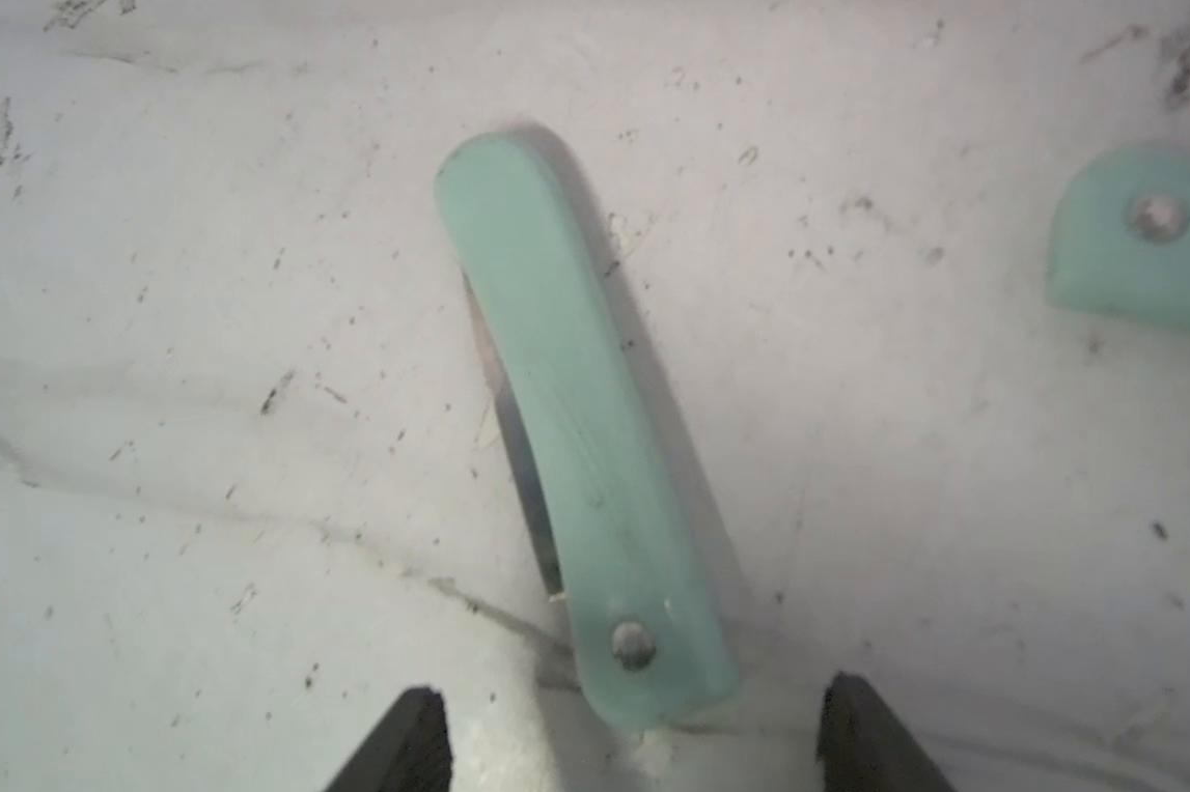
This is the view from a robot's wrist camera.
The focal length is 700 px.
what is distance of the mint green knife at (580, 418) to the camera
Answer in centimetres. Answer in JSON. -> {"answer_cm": 11.4}
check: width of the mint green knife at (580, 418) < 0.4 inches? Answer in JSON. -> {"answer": false}
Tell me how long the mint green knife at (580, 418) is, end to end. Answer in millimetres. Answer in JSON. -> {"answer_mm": 97}
